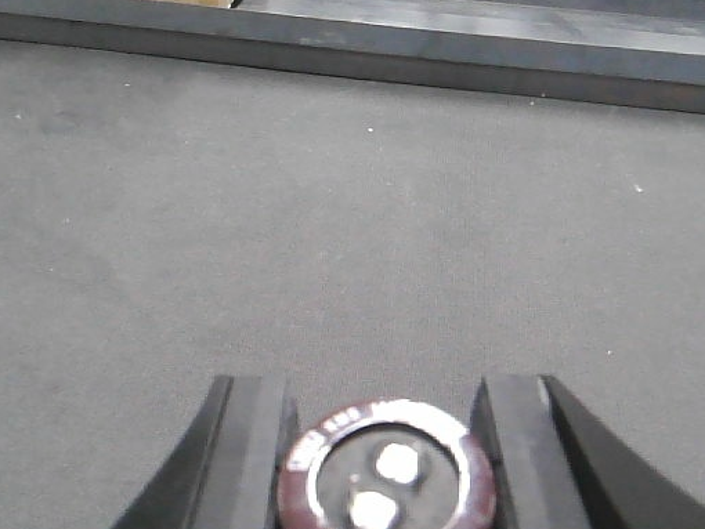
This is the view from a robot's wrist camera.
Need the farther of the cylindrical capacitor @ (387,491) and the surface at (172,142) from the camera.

surface at (172,142)

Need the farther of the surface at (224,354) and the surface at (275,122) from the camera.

surface at (275,122)

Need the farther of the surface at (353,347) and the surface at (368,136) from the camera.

surface at (368,136)

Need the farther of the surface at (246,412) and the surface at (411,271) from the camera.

surface at (411,271)

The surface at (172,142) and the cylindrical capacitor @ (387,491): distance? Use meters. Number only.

0.715

